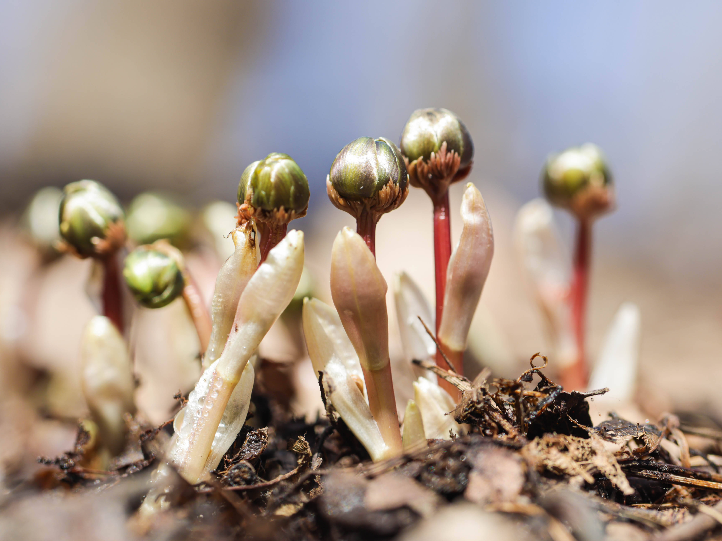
The actual length of the emerging shoot at (237, 354) is close to 2.6 cm.
The distance between the camera and the closed flower bud at (436, 149) comes out to 6.6 cm.
Seen from the camera, the reddish plant stalk at (442, 277) lies at a depth of 7.2 cm.
In camera coordinates, the emerging shoot at (237, 354) has a depth of 6.3 cm.
